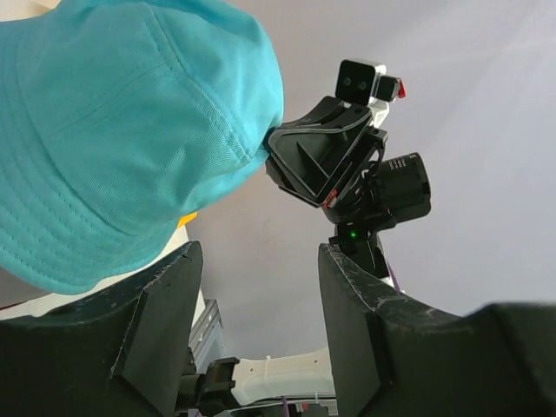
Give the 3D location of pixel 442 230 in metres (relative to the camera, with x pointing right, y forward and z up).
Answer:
(0.401, 0.794, -0.044)

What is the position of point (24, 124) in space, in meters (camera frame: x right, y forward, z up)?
(-0.119, 0.163, 0.042)

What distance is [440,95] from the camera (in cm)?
72.7

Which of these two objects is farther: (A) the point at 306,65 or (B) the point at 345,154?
(A) the point at 306,65

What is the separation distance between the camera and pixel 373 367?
0.215 ft

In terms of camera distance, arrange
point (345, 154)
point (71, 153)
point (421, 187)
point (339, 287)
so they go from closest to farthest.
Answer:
point (339, 287)
point (71, 153)
point (345, 154)
point (421, 187)

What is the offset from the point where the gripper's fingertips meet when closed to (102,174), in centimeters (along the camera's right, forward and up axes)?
(-8.2, 2.6, 3.6)

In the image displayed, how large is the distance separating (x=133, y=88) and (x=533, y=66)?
832mm

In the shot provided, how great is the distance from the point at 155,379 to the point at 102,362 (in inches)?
1.26

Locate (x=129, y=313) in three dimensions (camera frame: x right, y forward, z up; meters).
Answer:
(-0.032, 0.077, -0.023)

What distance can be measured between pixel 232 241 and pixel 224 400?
383 mm

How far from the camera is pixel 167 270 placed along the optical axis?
106mm

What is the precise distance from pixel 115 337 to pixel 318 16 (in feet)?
2.648

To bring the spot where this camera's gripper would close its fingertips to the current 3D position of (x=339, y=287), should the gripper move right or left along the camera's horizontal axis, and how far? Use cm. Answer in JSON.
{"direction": "right", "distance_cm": 2.5}

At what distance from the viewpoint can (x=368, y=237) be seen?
402 mm

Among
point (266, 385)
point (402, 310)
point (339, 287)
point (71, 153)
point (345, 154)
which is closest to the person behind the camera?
point (402, 310)

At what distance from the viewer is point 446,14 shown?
688mm

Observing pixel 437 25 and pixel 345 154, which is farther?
pixel 437 25

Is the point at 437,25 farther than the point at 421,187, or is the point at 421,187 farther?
the point at 437,25

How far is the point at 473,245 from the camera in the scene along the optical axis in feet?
2.597

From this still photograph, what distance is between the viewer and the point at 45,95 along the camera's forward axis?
0.162 m

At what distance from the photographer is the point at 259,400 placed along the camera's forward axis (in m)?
0.605

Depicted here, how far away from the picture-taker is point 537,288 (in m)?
0.794

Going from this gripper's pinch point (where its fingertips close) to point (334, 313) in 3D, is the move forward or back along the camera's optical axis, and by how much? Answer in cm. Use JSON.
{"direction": "back", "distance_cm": 4.3}

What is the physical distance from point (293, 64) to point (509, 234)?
0.626m

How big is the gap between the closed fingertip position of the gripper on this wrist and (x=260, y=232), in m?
0.721

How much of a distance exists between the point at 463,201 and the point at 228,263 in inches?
23.12
